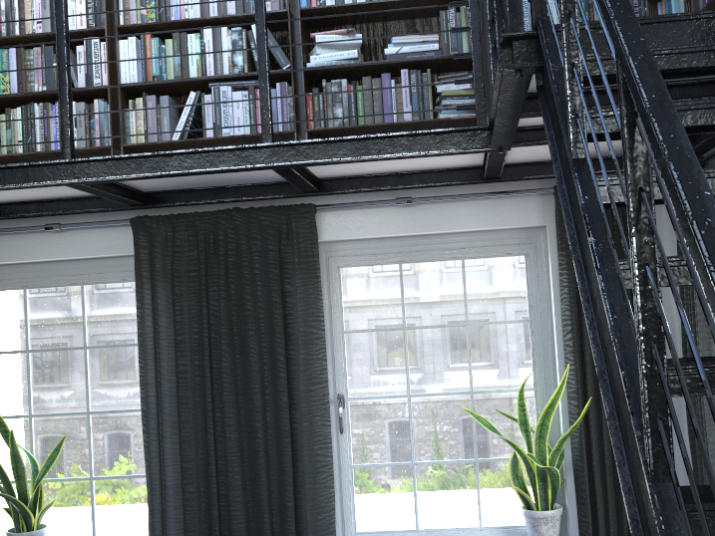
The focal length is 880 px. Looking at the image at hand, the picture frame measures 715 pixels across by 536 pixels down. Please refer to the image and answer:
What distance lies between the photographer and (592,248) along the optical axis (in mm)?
1527

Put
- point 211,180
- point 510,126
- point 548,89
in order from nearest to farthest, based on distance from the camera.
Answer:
point 548,89 → point 510,126 → point 211,180

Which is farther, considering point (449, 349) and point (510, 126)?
point (449, 349)

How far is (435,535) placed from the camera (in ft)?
14.5

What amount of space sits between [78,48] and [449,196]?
1.95m

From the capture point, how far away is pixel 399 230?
173 inches

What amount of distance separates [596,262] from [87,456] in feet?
12.5

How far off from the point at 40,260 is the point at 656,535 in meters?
4.03

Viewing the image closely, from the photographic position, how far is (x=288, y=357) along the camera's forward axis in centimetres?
435

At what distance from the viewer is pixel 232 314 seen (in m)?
4.39

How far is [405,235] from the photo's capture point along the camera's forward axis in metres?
4.47

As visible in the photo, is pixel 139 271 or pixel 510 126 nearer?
pixel 510 126

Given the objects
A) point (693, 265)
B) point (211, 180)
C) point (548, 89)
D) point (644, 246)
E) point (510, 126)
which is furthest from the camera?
point (211, 180)

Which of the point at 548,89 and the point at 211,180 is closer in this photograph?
the point at 548,89

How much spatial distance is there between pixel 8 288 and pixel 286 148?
2.08m

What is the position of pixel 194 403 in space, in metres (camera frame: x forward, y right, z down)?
(4.38, -0.80, 0.67)

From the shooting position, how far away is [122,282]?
184 inches

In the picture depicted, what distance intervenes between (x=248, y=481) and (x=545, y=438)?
146 cm

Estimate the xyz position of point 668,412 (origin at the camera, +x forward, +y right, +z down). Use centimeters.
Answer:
(116, 41, 19)

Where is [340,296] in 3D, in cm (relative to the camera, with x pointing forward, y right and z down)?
(454, -9, 15)

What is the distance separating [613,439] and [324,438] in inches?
117

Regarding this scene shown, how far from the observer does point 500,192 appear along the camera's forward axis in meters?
4.25

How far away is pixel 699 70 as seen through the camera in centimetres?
219
